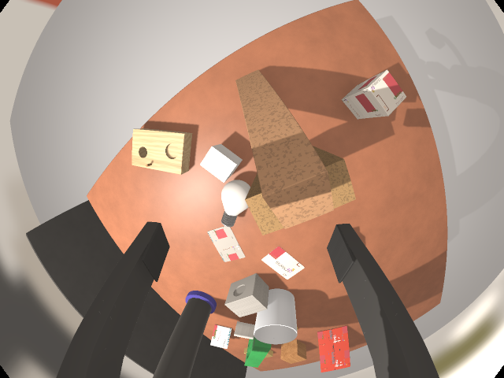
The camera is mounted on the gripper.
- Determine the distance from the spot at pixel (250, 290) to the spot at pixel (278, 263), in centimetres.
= 8.5
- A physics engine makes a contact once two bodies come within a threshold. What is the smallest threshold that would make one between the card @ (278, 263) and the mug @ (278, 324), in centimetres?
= 3.7
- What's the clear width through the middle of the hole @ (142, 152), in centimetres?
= 2.3
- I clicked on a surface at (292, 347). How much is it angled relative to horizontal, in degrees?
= 90
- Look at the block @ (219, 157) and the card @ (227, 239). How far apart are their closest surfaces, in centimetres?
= 10.4
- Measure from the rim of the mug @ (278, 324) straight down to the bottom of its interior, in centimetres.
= 10.9
